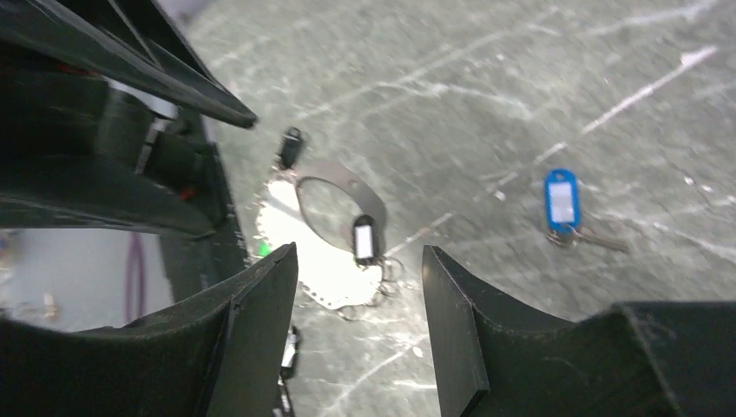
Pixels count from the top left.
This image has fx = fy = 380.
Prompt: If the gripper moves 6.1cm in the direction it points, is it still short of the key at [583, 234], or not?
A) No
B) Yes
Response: B) Yes

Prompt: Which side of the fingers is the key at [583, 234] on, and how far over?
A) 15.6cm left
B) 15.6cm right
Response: B) 15.6cm right

